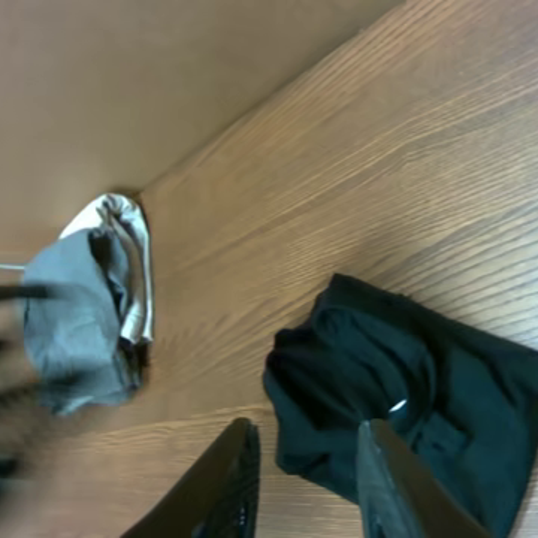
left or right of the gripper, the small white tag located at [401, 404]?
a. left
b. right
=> b
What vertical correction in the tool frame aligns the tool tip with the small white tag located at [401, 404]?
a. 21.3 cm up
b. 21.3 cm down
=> b
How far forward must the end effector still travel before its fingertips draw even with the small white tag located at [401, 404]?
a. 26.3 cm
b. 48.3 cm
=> a
